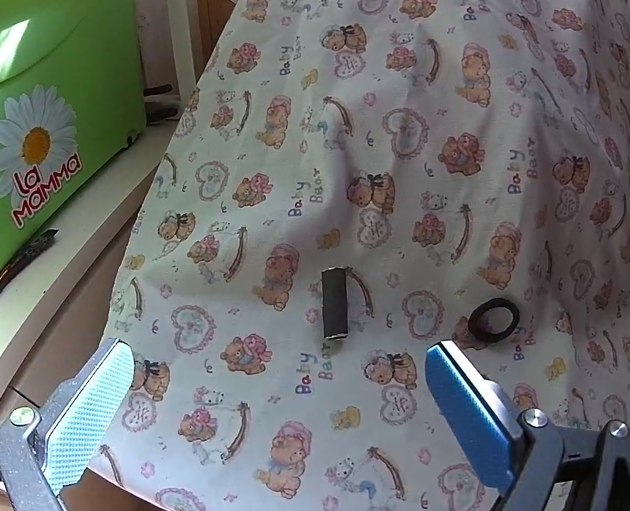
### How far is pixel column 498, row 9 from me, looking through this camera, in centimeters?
around 20.0 cm

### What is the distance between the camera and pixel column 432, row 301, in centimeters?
around 25.2 cm

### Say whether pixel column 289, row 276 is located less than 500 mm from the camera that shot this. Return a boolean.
true

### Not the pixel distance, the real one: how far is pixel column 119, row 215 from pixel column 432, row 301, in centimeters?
around 30.1 cm

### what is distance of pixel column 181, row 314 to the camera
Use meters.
around 0.238 m

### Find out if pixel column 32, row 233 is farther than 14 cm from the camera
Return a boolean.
true

